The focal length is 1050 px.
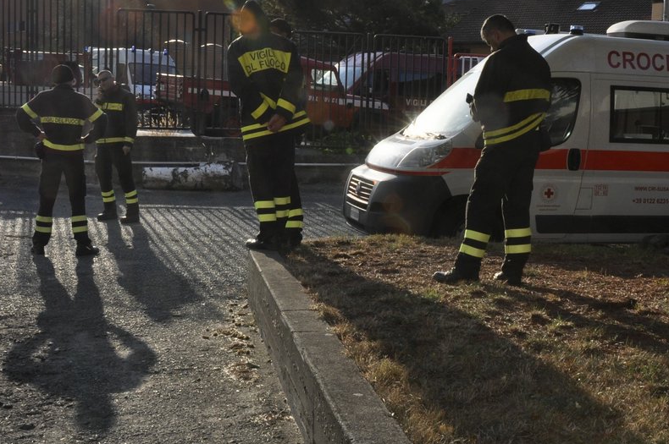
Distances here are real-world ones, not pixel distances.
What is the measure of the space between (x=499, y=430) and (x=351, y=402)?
2.06 ft

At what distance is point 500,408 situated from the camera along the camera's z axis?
4349mm

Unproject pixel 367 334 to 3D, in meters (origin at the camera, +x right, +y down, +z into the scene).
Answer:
(0.18, 0.61, 5.66)

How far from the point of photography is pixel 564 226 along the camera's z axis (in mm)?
10258

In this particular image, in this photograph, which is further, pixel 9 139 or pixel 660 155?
pixel 9 139

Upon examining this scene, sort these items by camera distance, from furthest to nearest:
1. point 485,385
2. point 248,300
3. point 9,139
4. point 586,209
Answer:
point 9,139 → point 586,209 → point 248,300 → point 485,385

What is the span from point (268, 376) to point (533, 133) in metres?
2.64

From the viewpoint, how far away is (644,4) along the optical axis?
45923mm

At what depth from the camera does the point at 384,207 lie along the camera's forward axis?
33.0 ft

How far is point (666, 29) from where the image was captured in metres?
11.1

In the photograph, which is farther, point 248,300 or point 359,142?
point 359,142

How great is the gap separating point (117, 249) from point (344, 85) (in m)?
9.01

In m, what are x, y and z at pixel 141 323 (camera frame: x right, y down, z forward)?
(-1.33, 0.71, 7.47)

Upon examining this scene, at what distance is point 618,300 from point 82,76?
1454cm

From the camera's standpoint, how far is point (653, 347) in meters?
5.20

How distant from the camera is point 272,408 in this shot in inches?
216

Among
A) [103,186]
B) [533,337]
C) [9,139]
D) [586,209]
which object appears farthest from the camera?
[9,139]

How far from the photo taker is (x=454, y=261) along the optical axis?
27.0 feet

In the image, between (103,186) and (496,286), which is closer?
(496,286)

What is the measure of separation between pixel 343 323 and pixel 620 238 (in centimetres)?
544

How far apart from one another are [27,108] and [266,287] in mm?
4315

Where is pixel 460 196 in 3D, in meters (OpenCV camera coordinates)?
(1.22, -0.25, 10.11)

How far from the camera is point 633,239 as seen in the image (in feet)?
34.8
